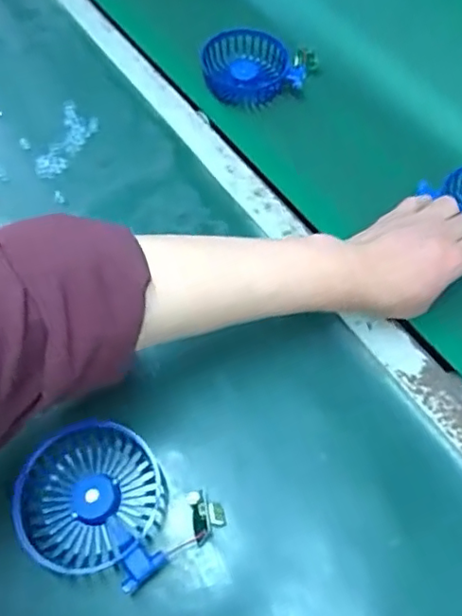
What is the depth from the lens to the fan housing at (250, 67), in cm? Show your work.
Edge pixels: (201, 63), (313, 63)
Real span parallel to the image plane ≈ 11.8 cm
Span in pixels = 313 − 201 = 112 px
Focal length ≈ 570 px
Depth = focal length × real span / span in pixels = 570 × 11.8 / 112 = 60.1 cm
